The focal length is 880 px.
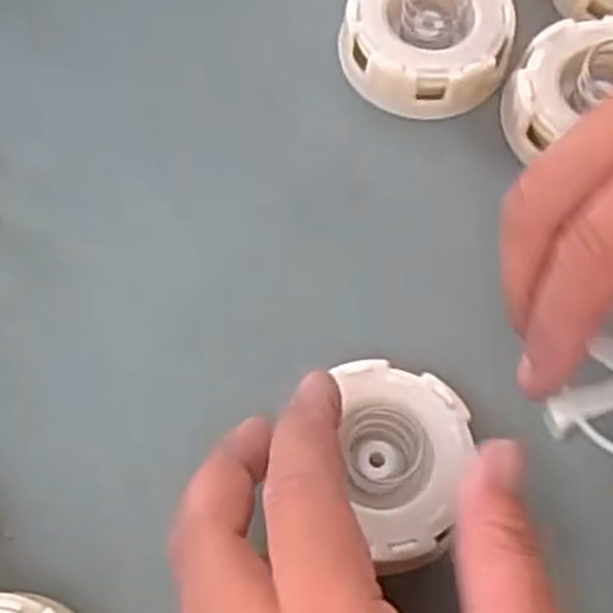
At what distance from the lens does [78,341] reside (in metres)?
0.297

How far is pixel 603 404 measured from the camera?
0.263 meters

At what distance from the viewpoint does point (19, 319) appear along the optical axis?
295 millimetres

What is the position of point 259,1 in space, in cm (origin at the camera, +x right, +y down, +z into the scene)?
(-1.9, -12.1, 35.3)

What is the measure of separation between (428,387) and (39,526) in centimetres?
13.0

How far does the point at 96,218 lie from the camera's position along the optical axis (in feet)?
1.019

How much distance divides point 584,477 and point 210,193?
16.0 centimetres

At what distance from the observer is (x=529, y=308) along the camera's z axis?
256mm

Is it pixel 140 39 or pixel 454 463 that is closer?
pixel 454 463

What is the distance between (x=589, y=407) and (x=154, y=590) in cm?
14.4

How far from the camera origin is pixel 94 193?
31.5 centimetres

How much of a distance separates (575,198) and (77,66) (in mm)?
197

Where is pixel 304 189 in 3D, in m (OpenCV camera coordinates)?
(-0.001, -0.042, 0.321)

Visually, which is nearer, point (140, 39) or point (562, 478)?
point (562, 478)

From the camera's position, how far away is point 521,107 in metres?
0.318

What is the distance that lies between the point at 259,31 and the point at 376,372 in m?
0.154

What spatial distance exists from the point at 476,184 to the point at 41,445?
0.579ft

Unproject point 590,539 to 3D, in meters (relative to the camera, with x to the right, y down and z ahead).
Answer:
(0.089, 0.073, 0.278)

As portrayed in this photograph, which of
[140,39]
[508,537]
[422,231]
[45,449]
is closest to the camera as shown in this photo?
[508,537]

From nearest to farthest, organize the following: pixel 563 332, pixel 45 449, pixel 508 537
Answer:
1. pixel 508 537
2. pixel 563 332
3. pixel 45 449

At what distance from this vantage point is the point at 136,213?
0.313 m

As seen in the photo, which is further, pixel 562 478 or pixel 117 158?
pixel 117 158

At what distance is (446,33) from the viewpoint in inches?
13.18
